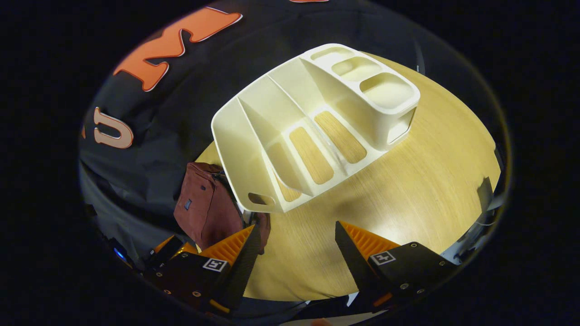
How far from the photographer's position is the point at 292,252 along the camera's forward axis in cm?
29.0

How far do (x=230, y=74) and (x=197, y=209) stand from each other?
499 mm

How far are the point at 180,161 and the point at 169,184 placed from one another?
240 mm

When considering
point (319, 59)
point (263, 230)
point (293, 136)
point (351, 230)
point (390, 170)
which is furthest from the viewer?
point (293, 136)

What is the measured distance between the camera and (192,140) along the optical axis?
0.522 m

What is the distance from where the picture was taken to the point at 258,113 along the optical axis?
0.319 m

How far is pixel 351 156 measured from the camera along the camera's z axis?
300mm

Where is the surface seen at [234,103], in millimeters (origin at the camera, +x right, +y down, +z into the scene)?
(-121, -158, 271)

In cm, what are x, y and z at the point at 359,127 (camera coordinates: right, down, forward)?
(14.5, -9.5, 27.4)

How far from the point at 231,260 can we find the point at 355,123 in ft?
1.060

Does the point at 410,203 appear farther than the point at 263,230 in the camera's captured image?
No

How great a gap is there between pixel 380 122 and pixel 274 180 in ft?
0.937

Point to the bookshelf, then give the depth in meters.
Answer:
(312, 127), 0.359 meters

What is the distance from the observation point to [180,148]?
20.33 inches

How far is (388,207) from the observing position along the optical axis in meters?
0.232

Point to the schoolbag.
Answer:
(208,208)

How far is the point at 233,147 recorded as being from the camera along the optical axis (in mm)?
310

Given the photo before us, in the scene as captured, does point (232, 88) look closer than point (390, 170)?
No

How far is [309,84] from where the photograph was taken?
0.292m
